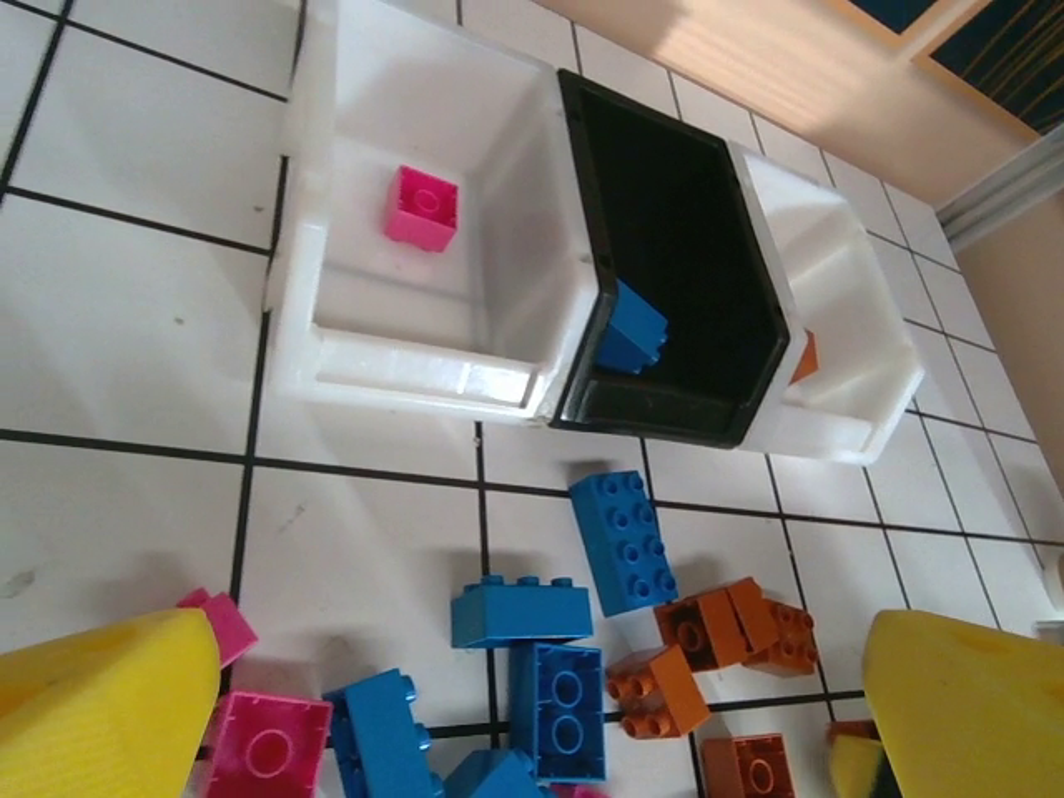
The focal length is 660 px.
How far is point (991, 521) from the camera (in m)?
0.52
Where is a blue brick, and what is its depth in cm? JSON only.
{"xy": [615, 514], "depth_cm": 30.2}
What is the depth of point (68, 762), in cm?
6.6
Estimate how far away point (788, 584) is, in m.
0.37
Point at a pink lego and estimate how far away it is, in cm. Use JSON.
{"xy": [423, 200], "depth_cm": 33.0}
